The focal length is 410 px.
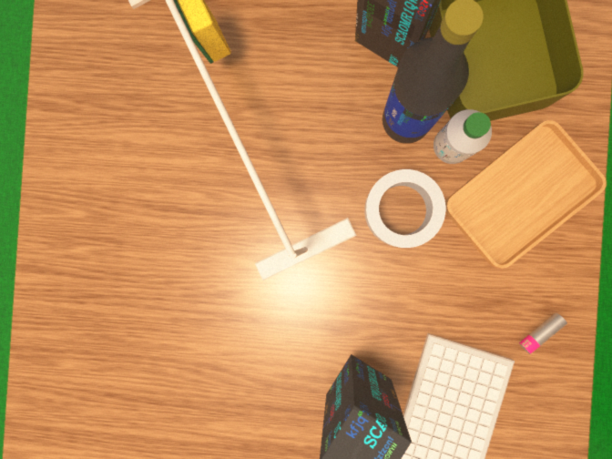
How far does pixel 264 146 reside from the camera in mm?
651

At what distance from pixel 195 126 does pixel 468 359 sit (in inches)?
21.71

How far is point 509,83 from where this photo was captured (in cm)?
61.5

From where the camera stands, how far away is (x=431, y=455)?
0.608 metres

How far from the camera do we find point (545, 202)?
0.609 metres

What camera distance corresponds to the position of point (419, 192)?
62.4 centimetres

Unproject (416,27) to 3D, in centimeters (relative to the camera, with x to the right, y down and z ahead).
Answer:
(13.5, -24.6, 50.1)

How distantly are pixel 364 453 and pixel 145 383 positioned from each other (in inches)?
15.30

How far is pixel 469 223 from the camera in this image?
61.9 cm

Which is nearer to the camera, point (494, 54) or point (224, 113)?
point (224, 113)

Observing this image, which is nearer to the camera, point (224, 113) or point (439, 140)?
point (224, 113)

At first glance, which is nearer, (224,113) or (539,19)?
(224,113)

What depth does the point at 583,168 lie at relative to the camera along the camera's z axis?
1.984 ft

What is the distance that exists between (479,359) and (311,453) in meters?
0.296

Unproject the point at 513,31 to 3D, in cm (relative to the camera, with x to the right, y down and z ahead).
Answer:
(31.2, -29.9, 61.5)

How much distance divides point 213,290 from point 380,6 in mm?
466

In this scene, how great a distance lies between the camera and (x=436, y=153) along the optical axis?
621mm
